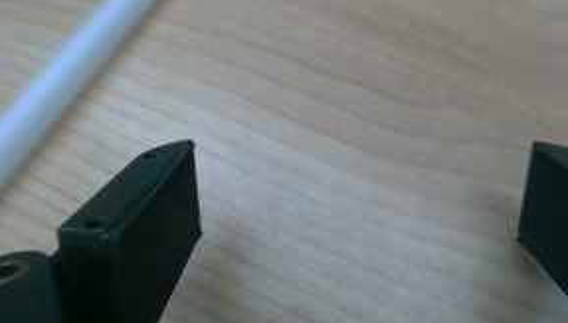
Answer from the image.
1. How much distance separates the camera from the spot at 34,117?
5.1in
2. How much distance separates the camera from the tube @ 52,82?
5.3in
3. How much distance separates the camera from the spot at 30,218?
4.8in
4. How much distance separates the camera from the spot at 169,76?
5.3in
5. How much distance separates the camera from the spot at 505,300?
3.8in
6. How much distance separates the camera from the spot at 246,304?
4.2in
